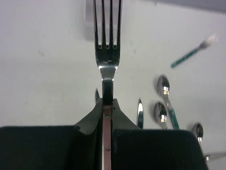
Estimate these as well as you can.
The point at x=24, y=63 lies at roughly 34.8 centimetres from the camera.
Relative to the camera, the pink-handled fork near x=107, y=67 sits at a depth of 12.7 centimetres.
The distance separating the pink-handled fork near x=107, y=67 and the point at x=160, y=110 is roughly 27.2 centimetres.
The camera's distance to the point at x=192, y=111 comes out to 39.5 centimetres.
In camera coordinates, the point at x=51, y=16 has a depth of 39.6 centimetres.
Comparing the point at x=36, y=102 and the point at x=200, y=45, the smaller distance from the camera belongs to the point at x=36, y=102.
